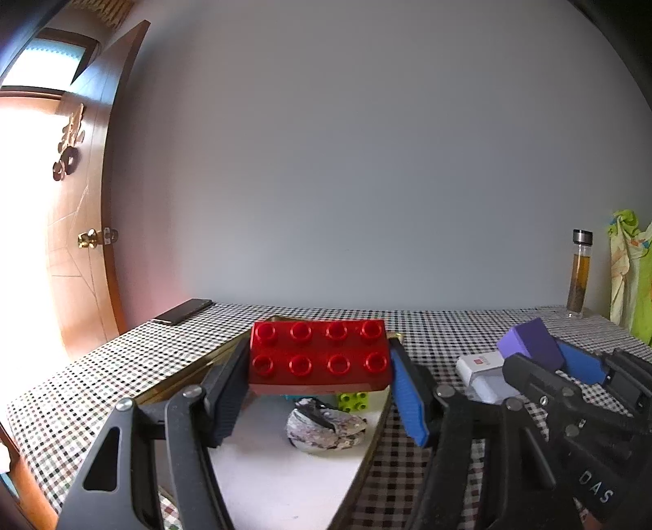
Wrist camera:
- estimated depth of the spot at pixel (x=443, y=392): 3 inches.
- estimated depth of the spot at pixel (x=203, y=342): 15 inches.
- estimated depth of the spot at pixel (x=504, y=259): 18 inches.
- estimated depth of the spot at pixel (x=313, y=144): 20 inches.
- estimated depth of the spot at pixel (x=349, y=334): 4 inches.
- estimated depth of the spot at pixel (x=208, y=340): 15 inches.
